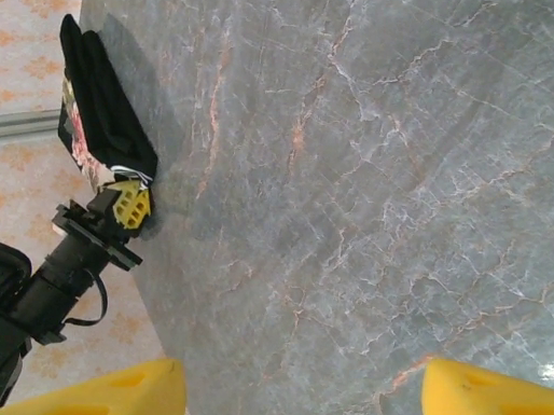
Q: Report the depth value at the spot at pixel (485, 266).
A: Depth: 206 millimetres.
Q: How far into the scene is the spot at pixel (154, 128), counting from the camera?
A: The spot at pixel (154, 128) sits about 486 millimetres away.
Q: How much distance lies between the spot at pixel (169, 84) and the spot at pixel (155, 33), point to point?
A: Roughly 49 millimetres.
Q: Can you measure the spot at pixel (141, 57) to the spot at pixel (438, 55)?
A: I'd say 356 millimetres.
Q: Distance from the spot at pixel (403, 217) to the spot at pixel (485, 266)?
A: My estimate is 53 millimetres.
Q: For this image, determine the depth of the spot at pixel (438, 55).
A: I'd estimate 198 millimetres.
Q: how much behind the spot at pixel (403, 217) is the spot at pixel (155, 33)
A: by 181 millimetres
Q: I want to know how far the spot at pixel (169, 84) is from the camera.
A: Estimated at 427 millimetres.
